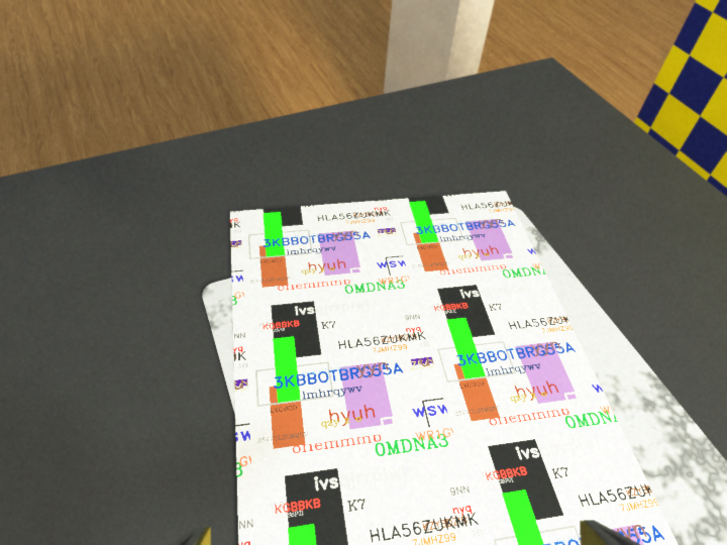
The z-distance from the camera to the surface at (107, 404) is 0.304 metres.
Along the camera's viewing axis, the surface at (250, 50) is 2.177 metres out.
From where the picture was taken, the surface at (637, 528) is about 0.276 metres away.
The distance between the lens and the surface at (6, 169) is 1.665 metres.
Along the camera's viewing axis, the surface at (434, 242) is 0.394 metres out.
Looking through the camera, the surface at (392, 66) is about 1.915 metres away.
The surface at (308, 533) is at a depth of 0.266 metres.
